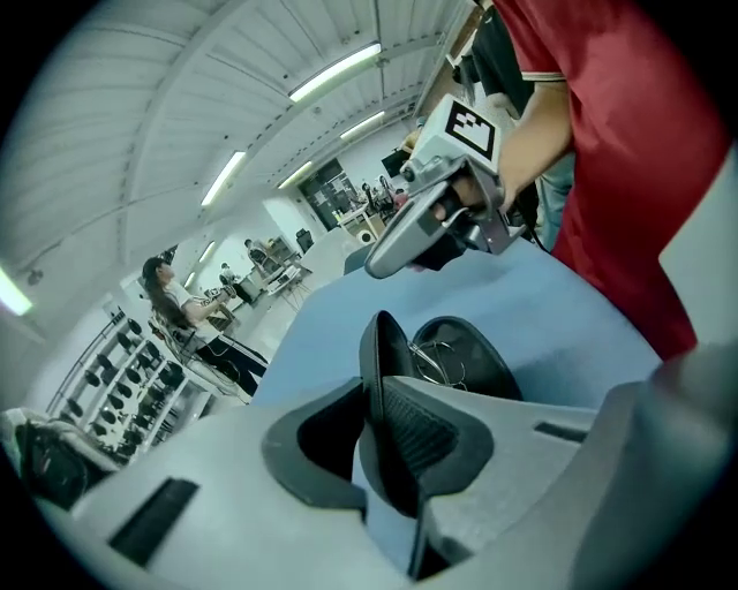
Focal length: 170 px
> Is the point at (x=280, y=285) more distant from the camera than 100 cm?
Yes.
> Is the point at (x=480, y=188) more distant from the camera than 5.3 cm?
Yes.
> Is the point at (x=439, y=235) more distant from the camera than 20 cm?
No.
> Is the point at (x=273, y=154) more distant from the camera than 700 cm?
No.
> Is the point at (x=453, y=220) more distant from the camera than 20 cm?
No.
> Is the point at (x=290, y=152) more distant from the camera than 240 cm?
Yes.
